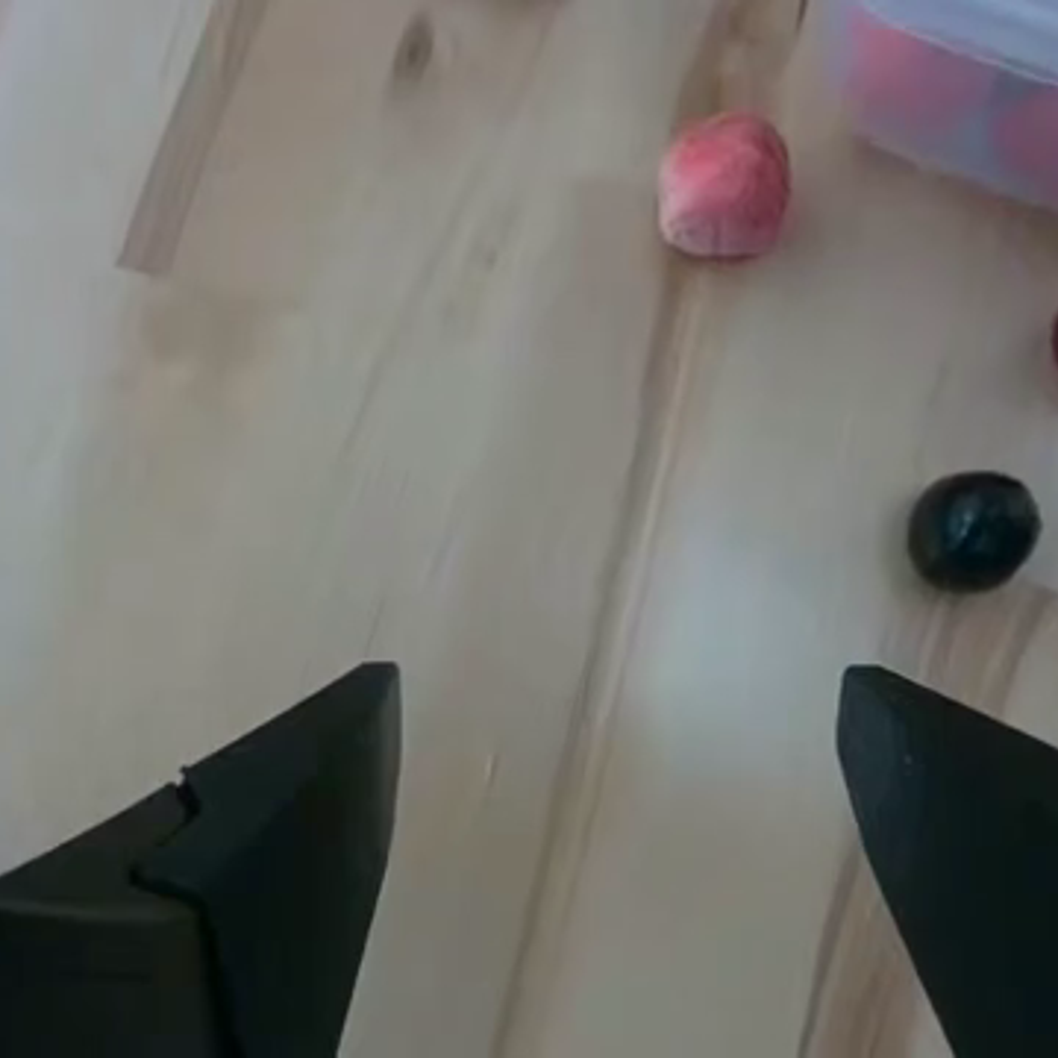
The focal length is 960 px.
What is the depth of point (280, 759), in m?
0.08
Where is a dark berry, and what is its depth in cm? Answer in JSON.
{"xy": [971, 530], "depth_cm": 18.0}
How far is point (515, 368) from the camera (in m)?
0.20
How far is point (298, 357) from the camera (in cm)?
20.2
